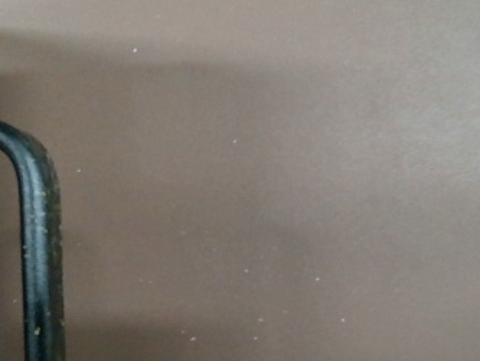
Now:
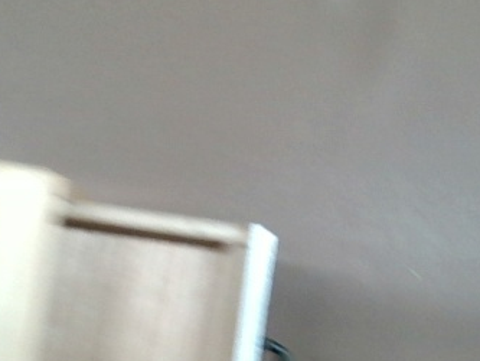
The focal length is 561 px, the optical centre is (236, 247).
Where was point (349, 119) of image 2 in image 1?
out of view
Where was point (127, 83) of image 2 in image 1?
out of view
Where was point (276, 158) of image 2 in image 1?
out of view
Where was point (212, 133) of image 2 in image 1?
out of view
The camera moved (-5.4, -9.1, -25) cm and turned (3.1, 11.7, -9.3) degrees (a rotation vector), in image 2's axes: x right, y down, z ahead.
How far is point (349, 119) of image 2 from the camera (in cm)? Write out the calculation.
In image 1: out of view, so can't triangulate
Depth: about 56.1 cm
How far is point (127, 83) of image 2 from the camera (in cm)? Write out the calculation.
In image 1: out of view, so can't triangulate
Depth: about 53.0 cm
